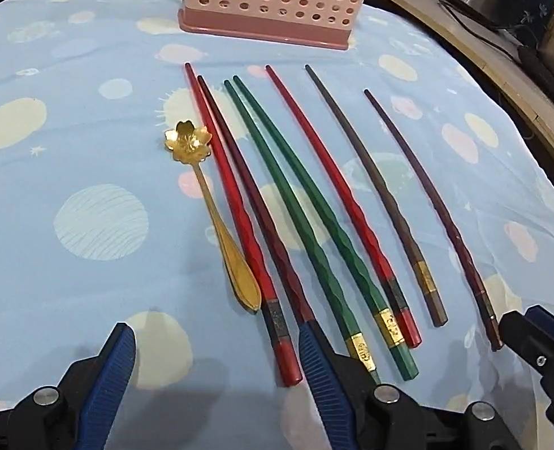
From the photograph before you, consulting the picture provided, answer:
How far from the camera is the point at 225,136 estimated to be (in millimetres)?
212

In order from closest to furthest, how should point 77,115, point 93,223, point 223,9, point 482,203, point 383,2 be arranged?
point 93,223 → point 77,115 → point 482,203 → point 223,9 → point 383,2

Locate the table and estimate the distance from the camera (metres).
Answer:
(17, 220), 0.144 metres

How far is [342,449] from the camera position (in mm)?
71

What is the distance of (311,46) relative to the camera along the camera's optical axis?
0.331 m

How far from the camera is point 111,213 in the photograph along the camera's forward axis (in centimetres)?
16.3

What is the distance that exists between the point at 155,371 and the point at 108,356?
47 millimetres

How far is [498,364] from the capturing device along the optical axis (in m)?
0.178

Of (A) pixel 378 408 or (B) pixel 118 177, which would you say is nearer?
(A) pixel 378 408

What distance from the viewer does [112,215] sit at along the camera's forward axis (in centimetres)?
16.2

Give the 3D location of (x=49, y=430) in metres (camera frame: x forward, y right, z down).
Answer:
(0.055, -0.049, 0.047)

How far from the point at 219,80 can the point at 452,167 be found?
0.207 meters

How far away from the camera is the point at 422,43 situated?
18.09 inches

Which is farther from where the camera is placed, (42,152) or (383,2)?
(383,2)

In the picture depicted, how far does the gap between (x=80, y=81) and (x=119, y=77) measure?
0.100 feet

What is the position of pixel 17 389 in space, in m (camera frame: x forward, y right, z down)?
(0.103, -0.105, 0.070)

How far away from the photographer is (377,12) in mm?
502

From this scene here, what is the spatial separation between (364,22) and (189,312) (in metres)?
0.468
